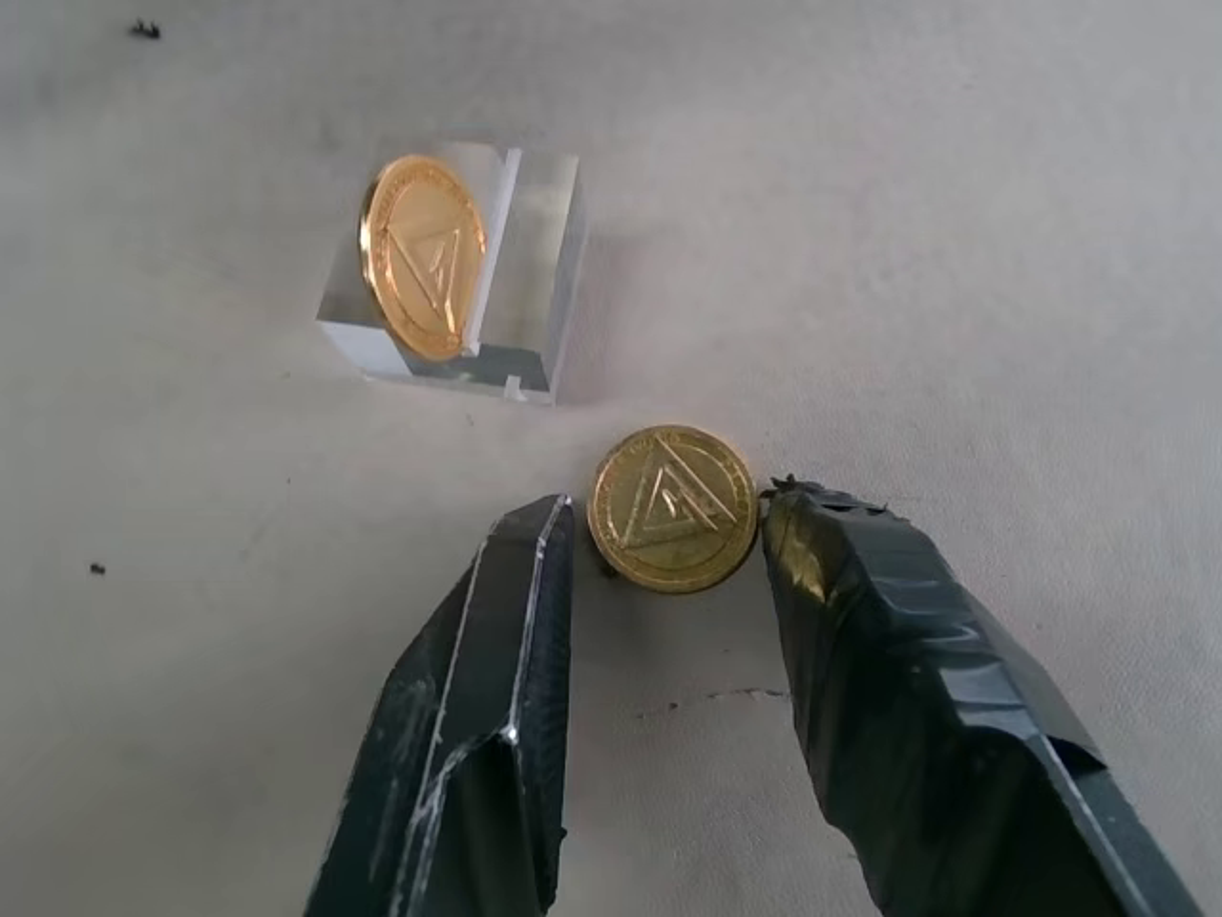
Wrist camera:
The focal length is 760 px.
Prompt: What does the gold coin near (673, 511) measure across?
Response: 0.9 in, roughly.

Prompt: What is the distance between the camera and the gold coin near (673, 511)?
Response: Estimated at 3.8 in.

